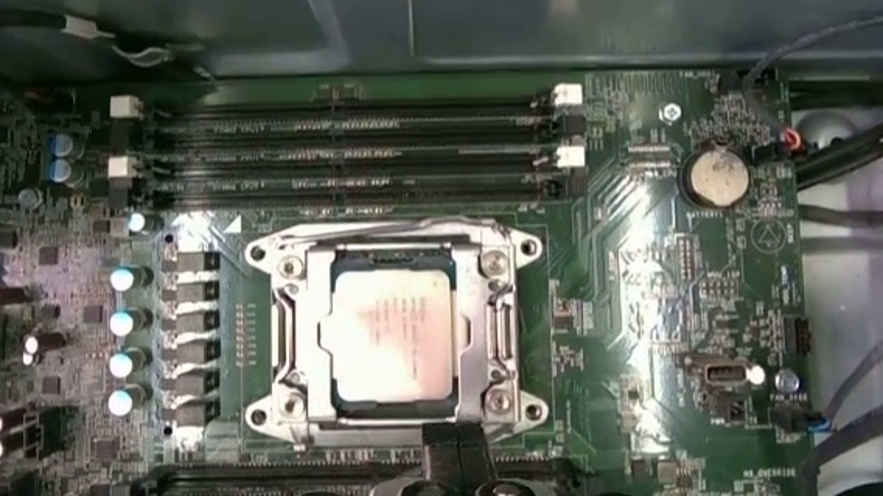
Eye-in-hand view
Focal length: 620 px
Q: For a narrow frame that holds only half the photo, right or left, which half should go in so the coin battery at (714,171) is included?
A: right
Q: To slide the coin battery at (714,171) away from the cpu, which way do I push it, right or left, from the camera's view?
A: right
